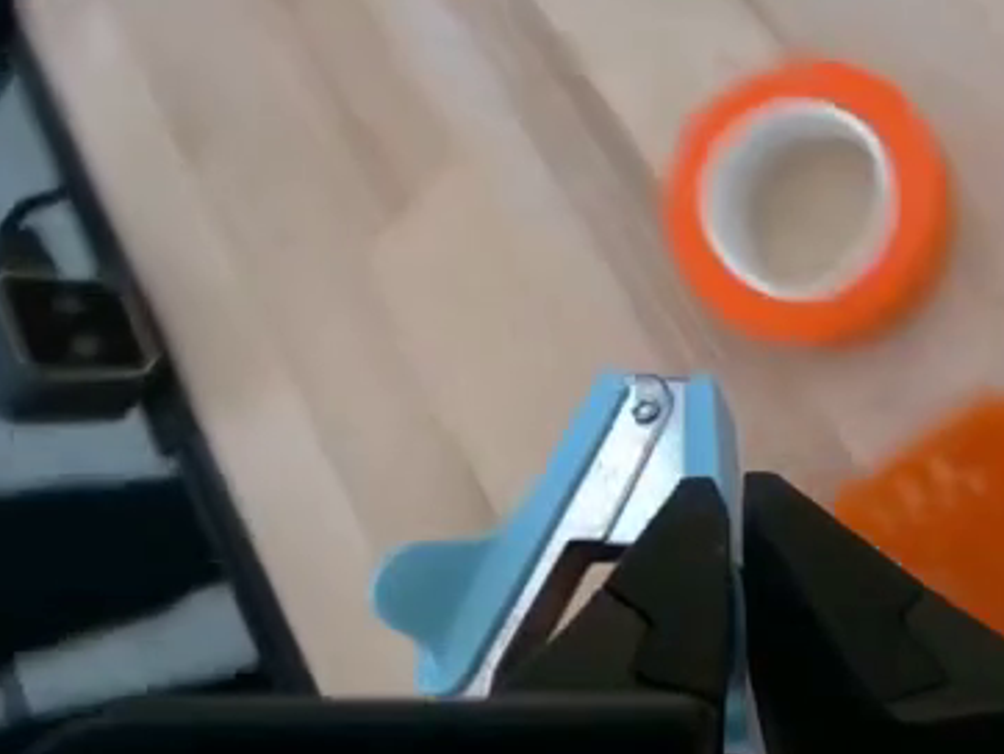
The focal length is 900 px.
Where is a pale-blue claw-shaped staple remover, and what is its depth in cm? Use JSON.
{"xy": [472, 591], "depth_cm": 13.1}
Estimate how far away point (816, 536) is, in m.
0.086
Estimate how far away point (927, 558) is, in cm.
18.0
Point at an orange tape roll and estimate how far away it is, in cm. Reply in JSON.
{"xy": [816, 101], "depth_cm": 19.7}
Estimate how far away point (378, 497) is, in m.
0.283
